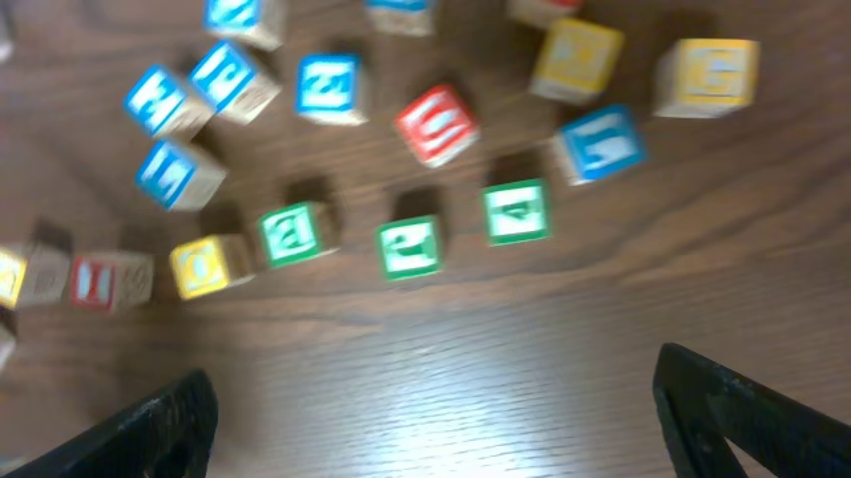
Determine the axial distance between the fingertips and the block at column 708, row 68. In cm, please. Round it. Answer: 15
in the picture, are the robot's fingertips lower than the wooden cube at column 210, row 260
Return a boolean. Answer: true
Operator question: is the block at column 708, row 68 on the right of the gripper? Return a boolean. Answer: true
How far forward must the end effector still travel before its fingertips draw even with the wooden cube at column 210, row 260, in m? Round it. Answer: 0.14
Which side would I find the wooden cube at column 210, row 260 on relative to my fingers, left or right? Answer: left
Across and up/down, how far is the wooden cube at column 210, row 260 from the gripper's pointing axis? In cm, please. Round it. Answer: left by 12, down by 4
